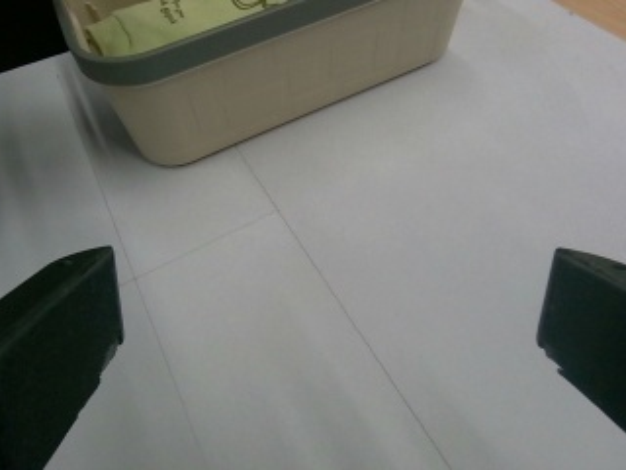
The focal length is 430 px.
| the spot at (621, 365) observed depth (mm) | 74 |
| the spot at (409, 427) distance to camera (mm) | 193 |
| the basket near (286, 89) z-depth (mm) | 266 |
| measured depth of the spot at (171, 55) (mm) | 206 |
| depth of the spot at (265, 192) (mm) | 266 |
